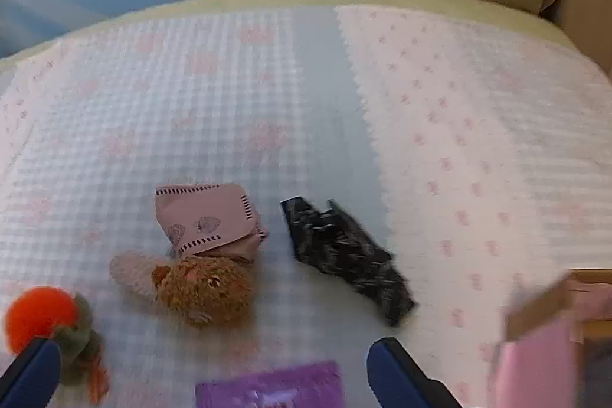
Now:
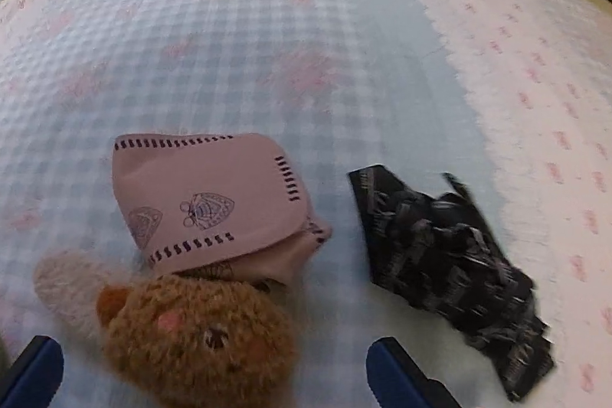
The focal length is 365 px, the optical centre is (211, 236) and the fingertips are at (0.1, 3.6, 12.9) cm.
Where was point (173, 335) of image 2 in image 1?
[194, 281]
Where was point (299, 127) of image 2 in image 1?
[258, 174]
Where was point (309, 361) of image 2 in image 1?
[264, 301]
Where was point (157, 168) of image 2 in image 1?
[180, 204]
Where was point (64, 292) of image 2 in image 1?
[130, 272]
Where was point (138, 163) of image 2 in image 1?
[170, 202]
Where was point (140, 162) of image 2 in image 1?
[171, 201]
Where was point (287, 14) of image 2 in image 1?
[255, 90]
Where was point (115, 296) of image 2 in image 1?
[163, 269]
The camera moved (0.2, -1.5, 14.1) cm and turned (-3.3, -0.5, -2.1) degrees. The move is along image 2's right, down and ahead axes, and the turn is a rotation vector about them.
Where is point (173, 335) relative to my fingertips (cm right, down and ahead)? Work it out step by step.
Match in image 1: (194, 281)
Lens distortion: small
Corrected for the turn = (194, 281) rotated by (3.3, 0.5, 2.1) degrees = (196, 259)
Parallax in y = 259 - 335 = -76 px
Pixels from centre = 259 - 236 = 23 px
Depth = (focal length * move down - pixels from centre * move ahead) / parallax = (365 * (-1.5) - 23 * 14.1) / (-76) = (-547.5 - 324.3) / (-76) = -871.8 / (-76) = 11.5 cm
Right of the camera = (x - centre x) * depth / focal length = (173 - 211) * 11.5 / 365 = -1.2 cm
Down from the camera = (y - centre y) * depth / focal length = (335 - 236) * 11.5 / 365 = 3.1 cm
From the fingertips = (right, down, depth) - fingertips = (-1.2, 3.1, 11.5) - (0.1, 3.6, 12.9) = (-1.3, -0.5, -1.4) cm
Between the fingers? yes
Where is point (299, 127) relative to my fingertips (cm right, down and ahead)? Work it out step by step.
Match in image 1: (258, 174)
Lens distortion: small
Corrected for the turn = (258, 174) rotated by (3.3, 0.5, 2.1) degrees = (264, 154)
Parallax in x = 264 - 299 = -35 px
Pixels from centre = 264 - 211 = 53 px
Depth = (focal length * move right - pixels from centre * move ahead) / parallax = (365 * 0.2 - 53 * 14.1) / (-35) = (73 - 747.3) / (-35) = -674.3 / (-35) = 19.3 cm
Right of the camera: about 4.9 cm
Down from the camera: about -6.1 cm
From the fingertips = (right, down, depth) - fingertips = (4.9, -6.1, 19.3) - (0.1, 3.6, 12.9) = (4.8, -9.7, 6.4) cm
Between the fingers? no
